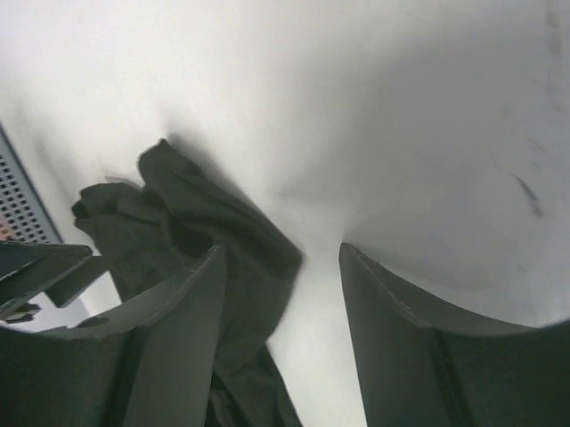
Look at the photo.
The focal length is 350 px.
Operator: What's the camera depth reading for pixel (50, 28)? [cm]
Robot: 29.4
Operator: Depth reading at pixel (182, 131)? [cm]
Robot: 21.0
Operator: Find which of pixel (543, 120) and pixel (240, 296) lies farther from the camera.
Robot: pixel (240, 296)
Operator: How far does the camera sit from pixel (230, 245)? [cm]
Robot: 19.0
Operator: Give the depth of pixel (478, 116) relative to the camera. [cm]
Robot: 10.2
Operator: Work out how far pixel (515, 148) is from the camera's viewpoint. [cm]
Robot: 9.9
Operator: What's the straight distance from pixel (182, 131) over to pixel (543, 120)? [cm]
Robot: 18.1
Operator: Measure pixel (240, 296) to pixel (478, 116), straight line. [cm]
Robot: 16.2
